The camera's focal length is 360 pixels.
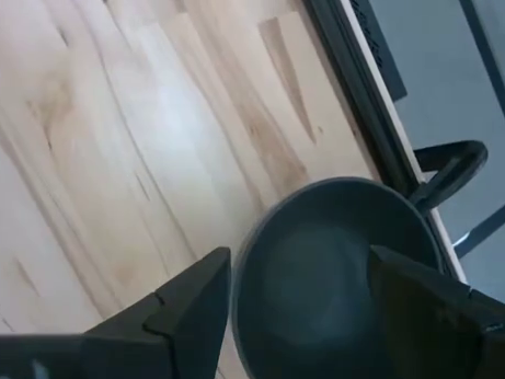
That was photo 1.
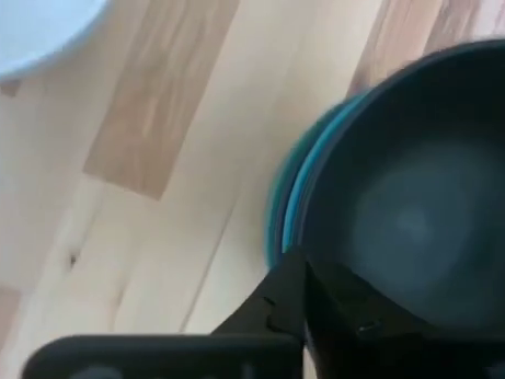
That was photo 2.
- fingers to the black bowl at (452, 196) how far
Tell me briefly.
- 0.097 m.
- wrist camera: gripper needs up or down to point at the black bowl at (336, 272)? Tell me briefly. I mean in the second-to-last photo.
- Go down to aim at the black bowl at (336, 272).
